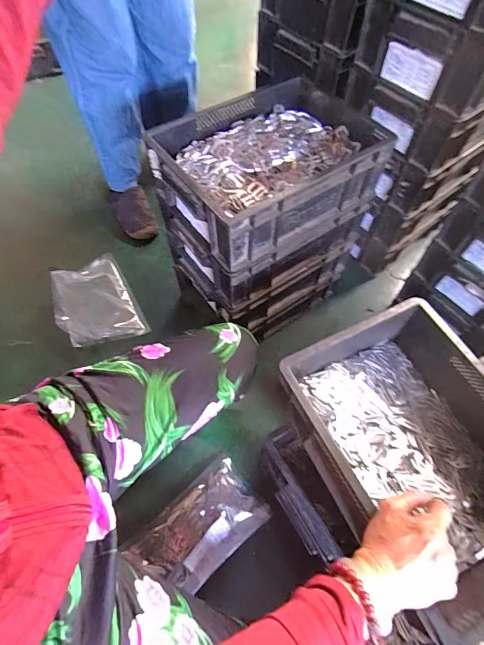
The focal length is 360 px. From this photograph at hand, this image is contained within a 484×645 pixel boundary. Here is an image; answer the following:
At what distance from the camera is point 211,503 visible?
682 millimetres

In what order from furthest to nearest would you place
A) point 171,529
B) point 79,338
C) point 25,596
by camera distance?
point 79,338 > point 171,529 > point 25,596

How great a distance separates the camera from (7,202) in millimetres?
1215

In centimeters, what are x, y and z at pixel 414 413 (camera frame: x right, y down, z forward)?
(26.2, 13.8, 53.9)

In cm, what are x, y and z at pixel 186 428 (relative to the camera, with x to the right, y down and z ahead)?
(-9.0, 17.1, 57.3)

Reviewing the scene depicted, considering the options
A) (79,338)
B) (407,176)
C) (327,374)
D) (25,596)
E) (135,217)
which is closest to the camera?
(25,596)

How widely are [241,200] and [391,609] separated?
0.521 meters

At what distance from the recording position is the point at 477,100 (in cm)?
60.2

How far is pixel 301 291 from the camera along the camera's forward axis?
81.6cm

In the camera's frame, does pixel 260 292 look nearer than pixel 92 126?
Yes

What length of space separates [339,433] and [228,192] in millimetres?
404

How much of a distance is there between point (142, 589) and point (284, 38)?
42.25 inches

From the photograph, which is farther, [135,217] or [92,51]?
[135,217]

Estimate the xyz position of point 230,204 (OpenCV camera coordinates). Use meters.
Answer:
(-0.018, -0.180, 0.543)

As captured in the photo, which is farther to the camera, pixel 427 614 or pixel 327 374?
pixel 327 374

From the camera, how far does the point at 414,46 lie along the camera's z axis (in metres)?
0.610

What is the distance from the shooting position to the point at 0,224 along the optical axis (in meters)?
1.156

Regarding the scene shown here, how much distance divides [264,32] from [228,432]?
0.940 m

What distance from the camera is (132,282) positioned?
0.979 m

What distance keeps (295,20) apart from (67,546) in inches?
40.20

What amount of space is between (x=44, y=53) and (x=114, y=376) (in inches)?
62.96

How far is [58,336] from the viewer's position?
88.7 centimetres

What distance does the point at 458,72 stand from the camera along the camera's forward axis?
1.899 feet
